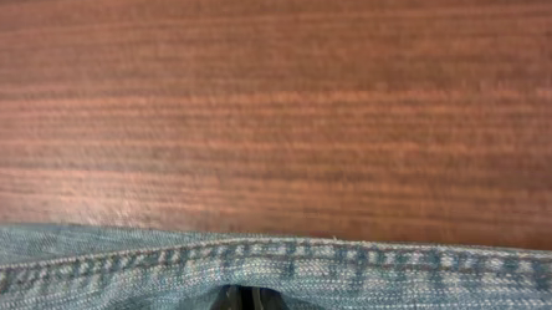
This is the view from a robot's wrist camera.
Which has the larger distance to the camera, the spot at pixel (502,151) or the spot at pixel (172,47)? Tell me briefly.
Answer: The spot at pixel (172,47) is the more distant one.
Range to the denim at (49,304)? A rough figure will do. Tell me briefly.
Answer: It's 112 millimetres away.
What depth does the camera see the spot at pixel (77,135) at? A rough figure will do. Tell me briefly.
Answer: Somewhere near 130 millimetres.
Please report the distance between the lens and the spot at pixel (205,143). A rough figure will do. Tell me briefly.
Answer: It's 119 millimetres away.
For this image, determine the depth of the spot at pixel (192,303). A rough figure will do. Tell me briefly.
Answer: Maybe 105 millimetres.
